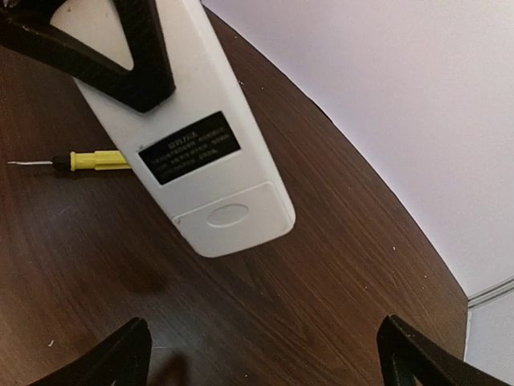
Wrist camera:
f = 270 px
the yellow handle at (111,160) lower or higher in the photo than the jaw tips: higher
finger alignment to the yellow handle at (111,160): left: 15.0 centimeters / up: 1.8 centimeters
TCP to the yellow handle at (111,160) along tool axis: 17.0 centimeters
